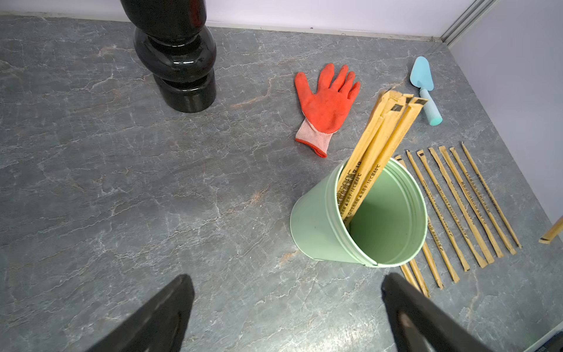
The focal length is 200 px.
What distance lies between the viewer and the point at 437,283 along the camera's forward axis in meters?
0.347

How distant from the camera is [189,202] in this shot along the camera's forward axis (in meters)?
0.297

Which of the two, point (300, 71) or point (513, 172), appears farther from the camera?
point (513, 172)

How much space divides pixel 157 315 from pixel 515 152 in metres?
0.795

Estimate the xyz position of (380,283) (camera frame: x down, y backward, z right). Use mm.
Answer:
(170, -326, 159)

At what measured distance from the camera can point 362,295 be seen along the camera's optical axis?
0.313 metres

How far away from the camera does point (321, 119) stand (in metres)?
0.395

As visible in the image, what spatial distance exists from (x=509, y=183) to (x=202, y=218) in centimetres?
70.2

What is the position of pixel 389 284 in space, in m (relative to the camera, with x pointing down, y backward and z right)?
(0.047, -0.090, 0.048)

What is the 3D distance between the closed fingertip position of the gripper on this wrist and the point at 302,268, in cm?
22.8

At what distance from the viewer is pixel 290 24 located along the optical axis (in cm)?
49.3

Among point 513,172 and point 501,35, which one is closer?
point 513,172

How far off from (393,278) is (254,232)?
0.786 ft

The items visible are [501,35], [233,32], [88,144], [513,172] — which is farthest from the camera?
[501,35]

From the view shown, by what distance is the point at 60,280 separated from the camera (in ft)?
0.775

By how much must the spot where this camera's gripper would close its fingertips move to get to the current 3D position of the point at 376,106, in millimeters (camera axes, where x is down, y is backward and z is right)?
(-103, -69, 77)

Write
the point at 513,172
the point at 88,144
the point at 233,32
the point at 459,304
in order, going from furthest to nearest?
the point at 513,172 > the point at 233,32 > the point at 459,304 > the point at 88,144

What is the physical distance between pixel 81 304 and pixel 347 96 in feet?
1.720

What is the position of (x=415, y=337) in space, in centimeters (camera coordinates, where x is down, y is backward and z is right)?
(6.2, -8.0, 5.3)

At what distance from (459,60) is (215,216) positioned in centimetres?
82.9

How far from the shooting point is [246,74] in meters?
0.402

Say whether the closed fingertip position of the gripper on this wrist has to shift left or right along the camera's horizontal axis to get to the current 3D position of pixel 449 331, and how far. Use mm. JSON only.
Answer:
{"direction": "right", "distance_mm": 51}

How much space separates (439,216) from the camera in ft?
1.303

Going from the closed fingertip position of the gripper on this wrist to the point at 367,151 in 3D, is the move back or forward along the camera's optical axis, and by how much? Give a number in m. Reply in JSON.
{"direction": "forward", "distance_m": 0.098}

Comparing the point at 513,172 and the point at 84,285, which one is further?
the point at 513,172

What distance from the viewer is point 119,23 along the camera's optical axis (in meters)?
0.371

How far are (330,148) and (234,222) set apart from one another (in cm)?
22.2
